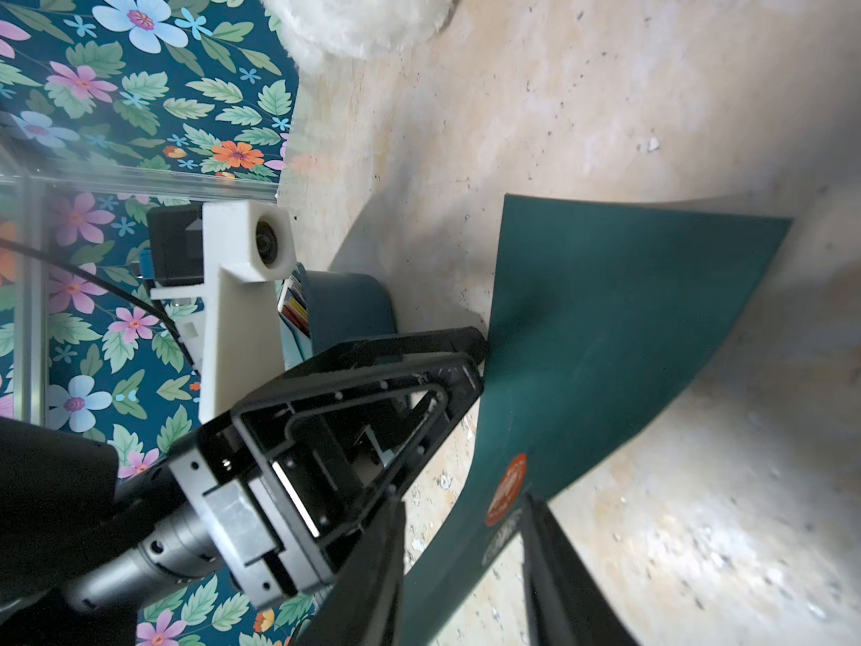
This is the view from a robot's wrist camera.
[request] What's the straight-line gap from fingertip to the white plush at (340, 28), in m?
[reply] 0.197 metres
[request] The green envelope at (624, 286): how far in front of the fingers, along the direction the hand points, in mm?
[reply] 47 millimetres
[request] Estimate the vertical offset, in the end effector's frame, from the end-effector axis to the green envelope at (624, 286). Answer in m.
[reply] 0.043 metres up
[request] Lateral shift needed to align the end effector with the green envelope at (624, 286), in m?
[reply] 0.056 metres to the right
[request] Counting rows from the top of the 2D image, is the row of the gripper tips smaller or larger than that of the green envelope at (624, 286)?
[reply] larger
